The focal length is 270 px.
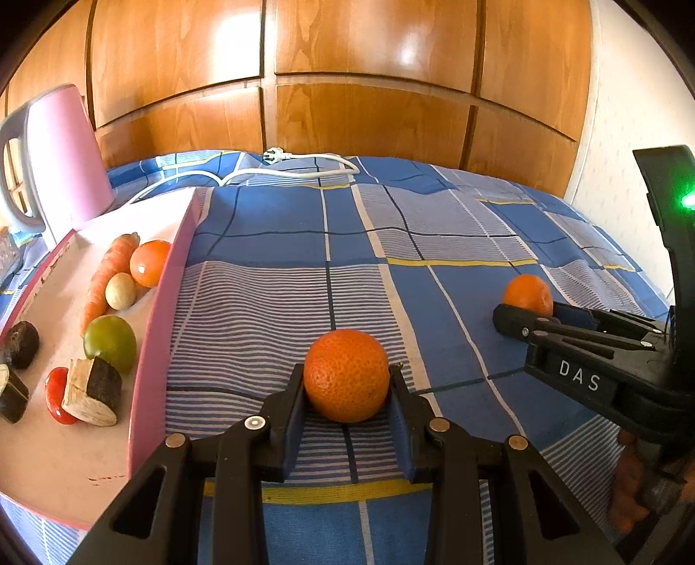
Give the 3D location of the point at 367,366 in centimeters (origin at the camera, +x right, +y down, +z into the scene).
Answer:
(0.8, 3.1, 9.5)

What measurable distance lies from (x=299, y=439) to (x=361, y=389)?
2.9 cm

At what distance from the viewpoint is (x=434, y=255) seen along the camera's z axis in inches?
8.53

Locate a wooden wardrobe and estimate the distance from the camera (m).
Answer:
(348, 87), 0.369 m

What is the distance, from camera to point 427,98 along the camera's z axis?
390mm

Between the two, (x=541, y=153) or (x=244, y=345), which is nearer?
(x=244, y=345)

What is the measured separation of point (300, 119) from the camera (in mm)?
397

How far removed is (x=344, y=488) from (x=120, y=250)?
215 mm

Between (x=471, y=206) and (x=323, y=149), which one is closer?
(x=471, y=206)

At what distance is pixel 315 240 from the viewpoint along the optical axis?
0.729 feet

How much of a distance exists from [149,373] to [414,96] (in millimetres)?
524

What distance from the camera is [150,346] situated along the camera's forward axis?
3.69 inches

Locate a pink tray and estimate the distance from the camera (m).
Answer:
[163, 304], 0.121 m

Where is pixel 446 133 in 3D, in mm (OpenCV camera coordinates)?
(191, -293, 438)

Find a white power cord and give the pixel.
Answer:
(288,173)

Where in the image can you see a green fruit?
(111, 341)

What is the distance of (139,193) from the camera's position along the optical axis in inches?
11.83

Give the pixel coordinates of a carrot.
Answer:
[109,274]

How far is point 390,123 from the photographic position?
41.9 centimetres

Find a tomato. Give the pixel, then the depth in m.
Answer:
(150, 263), 0.143 m

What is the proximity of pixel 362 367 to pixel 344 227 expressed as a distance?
17.0 cm

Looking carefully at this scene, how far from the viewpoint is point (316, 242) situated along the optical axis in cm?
22.0
